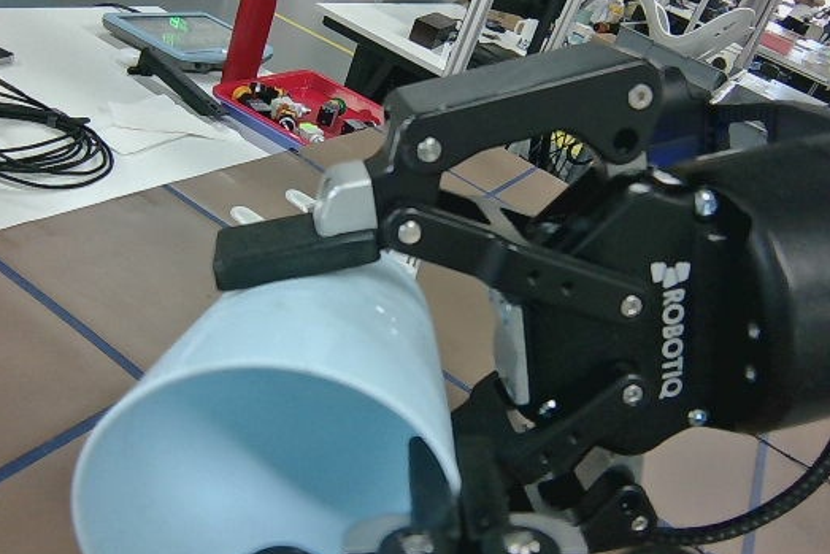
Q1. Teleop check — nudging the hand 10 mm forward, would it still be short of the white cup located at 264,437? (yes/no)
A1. yes

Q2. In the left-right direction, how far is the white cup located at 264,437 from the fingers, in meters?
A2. Close to 0.048 m left.

